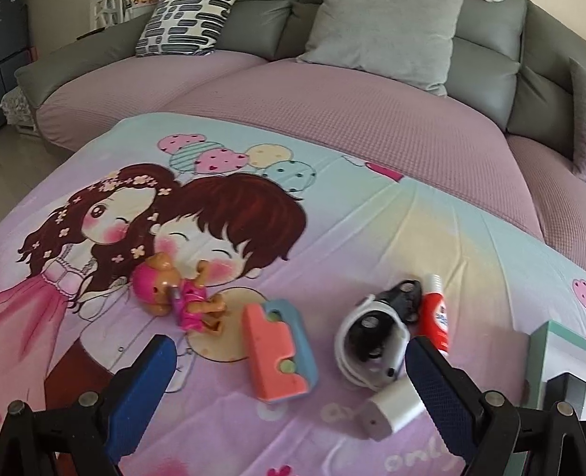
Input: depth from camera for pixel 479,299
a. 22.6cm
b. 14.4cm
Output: a. 22.6cm
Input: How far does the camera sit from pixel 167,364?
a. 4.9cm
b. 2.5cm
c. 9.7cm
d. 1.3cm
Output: c. 9.7cm
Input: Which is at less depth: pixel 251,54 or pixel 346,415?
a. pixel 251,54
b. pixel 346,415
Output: b. pixel 346,415
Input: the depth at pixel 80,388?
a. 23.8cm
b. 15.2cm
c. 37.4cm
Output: b. 15.2cm
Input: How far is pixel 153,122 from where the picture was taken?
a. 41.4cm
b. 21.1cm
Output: a. 41.4cm
